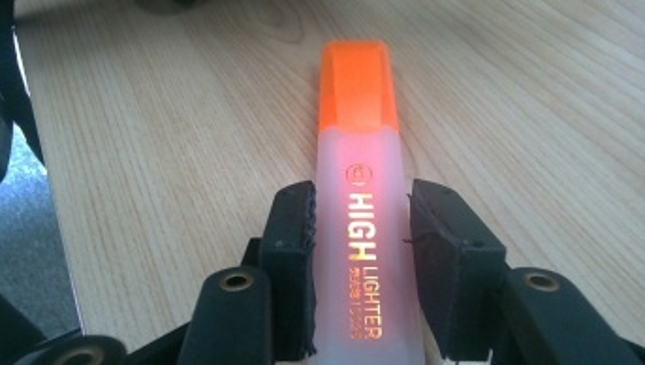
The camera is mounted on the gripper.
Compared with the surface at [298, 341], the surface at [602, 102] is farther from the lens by 2.5 inches.
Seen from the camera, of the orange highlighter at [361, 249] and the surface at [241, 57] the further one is the surface at [241, 57].
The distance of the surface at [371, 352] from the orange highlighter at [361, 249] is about 0.8 inches.
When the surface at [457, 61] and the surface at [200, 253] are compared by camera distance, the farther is the surface at [457, 61].
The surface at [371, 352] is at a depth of 2.9 inches.
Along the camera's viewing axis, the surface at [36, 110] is 5.8 inches out.
